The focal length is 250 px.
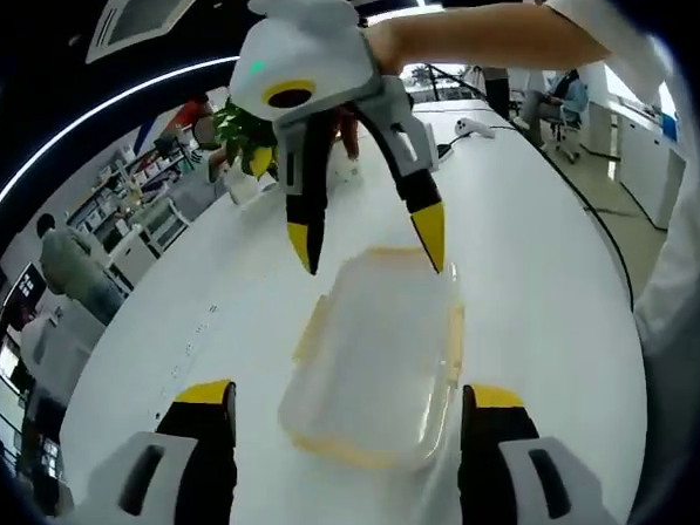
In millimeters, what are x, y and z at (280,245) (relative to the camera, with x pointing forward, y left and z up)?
(448, 128, 32)

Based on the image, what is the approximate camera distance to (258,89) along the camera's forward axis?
9.6cm

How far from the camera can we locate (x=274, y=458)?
171 millimetres

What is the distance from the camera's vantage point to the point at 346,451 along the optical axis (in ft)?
0.542

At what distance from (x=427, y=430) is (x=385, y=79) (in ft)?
0.833

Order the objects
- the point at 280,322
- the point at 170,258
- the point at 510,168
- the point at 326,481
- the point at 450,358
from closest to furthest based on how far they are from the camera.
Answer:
1. the point at 326,481
2. the point at 450,358
3. the point at 280,322
4. the point at 510,168
5. the point at 170,258

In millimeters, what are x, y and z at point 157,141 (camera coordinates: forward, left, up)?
(2568, 2900, 1874)

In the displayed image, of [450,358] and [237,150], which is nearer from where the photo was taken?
[450,358]

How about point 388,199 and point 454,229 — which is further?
point 388,199

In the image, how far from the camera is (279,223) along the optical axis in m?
0.523

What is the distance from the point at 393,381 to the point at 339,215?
0.329 metres

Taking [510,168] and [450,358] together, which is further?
[510,168]

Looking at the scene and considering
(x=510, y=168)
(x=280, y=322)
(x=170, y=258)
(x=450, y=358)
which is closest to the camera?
(x=450, y=358)

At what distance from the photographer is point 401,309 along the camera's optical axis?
26.2 cm

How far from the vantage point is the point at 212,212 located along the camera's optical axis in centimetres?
84.4

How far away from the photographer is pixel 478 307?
23.0cm

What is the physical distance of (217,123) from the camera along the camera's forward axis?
414 millimetres

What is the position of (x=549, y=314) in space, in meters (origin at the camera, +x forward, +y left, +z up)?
(0.188, -0.203, -0.051)

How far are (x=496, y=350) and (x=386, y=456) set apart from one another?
135 mm

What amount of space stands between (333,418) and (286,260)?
271 millimetres

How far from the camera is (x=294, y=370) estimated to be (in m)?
0.243

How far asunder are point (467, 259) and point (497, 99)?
123.61 inches

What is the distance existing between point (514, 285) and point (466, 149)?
0.459 m
